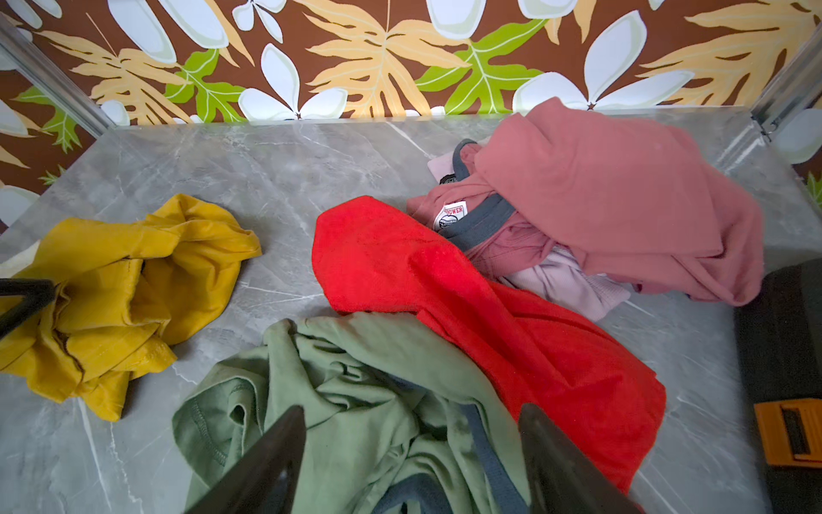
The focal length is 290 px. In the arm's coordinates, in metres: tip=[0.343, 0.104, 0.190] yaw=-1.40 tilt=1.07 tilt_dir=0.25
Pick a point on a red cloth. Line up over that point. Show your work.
Red cloth: at (444, 285)
Going straight down, the gripper lands at: (437, 445)
Error right in the picture ≈ 0.014 m
Error up in the picture ≈ 0.101 m
Picture right, in the arm's axes = (cos(yaw), sin(yaw)) = (cos(-1.40), sin(-1.40)) = (0.170, -0.985)
Picture up, in the arm's axes = (-sin(yaw), cos(yaw)) = (0.985, 0.170)
Move = error right × picture right + error up × picture up = 0.014 × (0.170, -0.985) + 0.101 × (0.985, 0.170) = (0.102, 0.003) m
Goal = tip + move = (0.343, 0.104) + (0.102, 0.003) = (0.445, 0.107) m
Distance to move = √(0.102² + 0.003²) = 0.102 m
Lined up before the move (within 0.02 m)? 0.102 ≥ 0.02, so no
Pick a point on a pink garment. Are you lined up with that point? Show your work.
Pink garment: at (623, 200)
Going straight down, the gripper lands at: (437, 445)
Error right in the picture ≈ 0.180 m
Error up in the picture ≈ 0.170 m
Picture right, in the arm's axes = (cos(yaw), sin(yaw)) = (cos(-1.40), sin(-1.40)) = (0.170, -0.985)
Picture up, in the arm's axes = (-sin(yaw), cos(yaw)) = (0.985, 0.170)
Move = error right × picture right + error up × picture up = 0.180 × (0.170, -0.985) + 0.170 × (0.985, 0.170) = (0.198, -0.148) m
Goal = tip + move = (0.343, 0.104) + (0.198, -0.148) = (0.541, -0.044) m
Distance to move = √(0.198² + (-0.148)²) = 0.247 m
Lined up (within 0.02 m)? 0.247 ≥ 0.02, so no
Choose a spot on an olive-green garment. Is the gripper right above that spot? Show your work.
Olive-green garment: at (355, 378)
Going straight down, the gripper lands at: (437, 445)
Error right in the picture ≈ -0.059 m
Error up in the picture ≈ 0.042 m
Picture right, in the arm's axes = (cos(yaw), sin(yaw)) = (cos(-1.40), sin(-1.40)) = (0.170, -0.985)
Picture up, in the arm's axes = (-sin(yaw), cos(yaw)) = (0.985, 0.170)
Move = error right × picture right + error up × picture up = -0.059 × (0.170, -0.985) + 0.042 × (0.985, 0.170) = (0.031, 0.065) m
Goal = tip + move = (0.343, 0.104) + (0.031, 0.065) = (0.374, 0.169) m
Distance to move = √(0.031² + 0.065²) = 0.072 m
Lined up (within 0.02 m)? 0.072 ≥ 0.02, so no
